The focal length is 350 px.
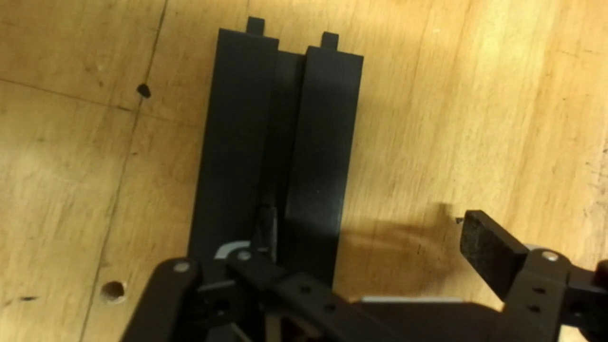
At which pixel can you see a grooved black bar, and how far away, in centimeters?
(237, 119), 14.8 centimeters

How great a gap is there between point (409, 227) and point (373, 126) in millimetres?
54

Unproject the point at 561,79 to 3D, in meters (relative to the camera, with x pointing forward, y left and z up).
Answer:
(0.186, -0.136, 0.050)

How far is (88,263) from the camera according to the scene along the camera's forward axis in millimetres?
153

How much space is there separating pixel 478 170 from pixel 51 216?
0.201 meters

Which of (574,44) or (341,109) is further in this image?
(574,44)

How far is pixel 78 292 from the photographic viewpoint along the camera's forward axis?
152 mm

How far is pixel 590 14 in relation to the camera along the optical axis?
188mm

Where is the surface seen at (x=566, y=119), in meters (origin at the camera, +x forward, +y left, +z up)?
(0.186, -0.139, 0.029)

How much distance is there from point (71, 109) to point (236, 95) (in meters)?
0.073

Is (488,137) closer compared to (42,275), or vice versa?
(42,275)

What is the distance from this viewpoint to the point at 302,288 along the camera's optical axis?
0.300ft

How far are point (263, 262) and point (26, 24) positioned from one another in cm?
14.5

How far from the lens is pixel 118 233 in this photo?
0.154 m

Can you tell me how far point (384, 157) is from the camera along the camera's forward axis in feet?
0.564

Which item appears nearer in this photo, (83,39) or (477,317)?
(477,317)

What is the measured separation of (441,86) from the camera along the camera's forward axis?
0.176 metres

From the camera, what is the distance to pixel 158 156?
157 millimetres
